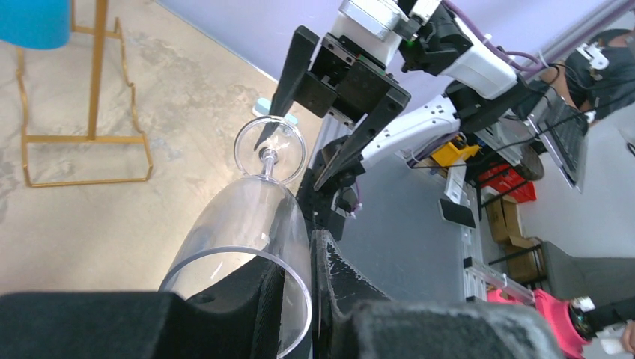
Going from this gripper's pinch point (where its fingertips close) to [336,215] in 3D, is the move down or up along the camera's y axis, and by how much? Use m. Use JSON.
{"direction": "down", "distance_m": 0.047}

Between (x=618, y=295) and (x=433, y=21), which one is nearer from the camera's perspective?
(x=433, y=21)

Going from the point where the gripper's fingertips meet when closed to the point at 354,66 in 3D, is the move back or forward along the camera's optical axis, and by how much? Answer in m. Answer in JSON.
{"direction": "forward", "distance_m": 0.138}

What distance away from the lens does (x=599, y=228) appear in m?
2.182

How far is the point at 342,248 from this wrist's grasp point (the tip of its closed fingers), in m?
0.549

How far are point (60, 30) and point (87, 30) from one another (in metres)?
0.317

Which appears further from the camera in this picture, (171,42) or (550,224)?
(550,224)

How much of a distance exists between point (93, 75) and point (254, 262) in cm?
41.0

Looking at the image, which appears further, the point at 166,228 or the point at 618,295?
the point at 618,295

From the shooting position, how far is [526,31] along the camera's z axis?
0.681 meters

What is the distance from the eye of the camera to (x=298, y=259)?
119mm

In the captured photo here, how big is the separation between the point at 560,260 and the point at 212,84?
7.542 ft

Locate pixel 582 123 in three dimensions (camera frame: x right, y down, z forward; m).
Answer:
(0.729, -0.167, 0.891)

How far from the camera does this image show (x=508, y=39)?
701 millimetres

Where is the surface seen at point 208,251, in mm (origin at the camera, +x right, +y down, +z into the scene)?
(-39, 24, 111)

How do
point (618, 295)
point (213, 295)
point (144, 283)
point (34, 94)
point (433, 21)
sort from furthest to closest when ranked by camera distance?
point (618, 295), point (34, 94), point (144, 283), point (433, 21), point (213, 295)

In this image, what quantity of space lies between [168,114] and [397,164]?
1.988 ft

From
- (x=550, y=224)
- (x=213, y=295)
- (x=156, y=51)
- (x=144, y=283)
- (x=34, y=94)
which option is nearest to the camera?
(x=213, y=295)

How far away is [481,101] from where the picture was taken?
0.551m

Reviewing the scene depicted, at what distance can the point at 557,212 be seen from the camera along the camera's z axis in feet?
8.096

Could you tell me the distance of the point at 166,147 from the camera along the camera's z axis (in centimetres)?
59.0

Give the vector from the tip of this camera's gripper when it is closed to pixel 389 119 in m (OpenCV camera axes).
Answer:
(0.069, -0.083, 0.148)

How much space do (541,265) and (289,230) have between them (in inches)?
94.14

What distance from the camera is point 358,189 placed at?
77.9cm

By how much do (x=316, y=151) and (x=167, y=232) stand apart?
1.298 feet

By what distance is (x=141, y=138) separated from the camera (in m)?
0.525

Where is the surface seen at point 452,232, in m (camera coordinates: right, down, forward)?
(0.370, 0.143, 0.913)
